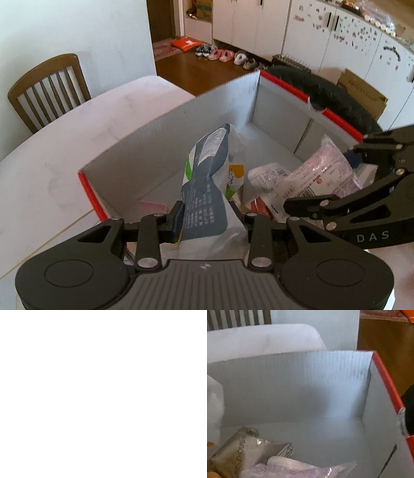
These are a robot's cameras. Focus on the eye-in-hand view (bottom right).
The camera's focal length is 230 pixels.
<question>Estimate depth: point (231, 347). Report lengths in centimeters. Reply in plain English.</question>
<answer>It's 43.2 cm away.</answer>
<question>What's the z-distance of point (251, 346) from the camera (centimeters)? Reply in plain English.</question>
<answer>It's roughly 43.1 cm from the lens.</answer>
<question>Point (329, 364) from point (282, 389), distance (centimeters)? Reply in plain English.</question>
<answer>roughly 5.9 cm</answer>
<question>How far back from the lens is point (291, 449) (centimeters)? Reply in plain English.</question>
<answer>I'd say 24.4 cm.</answer>
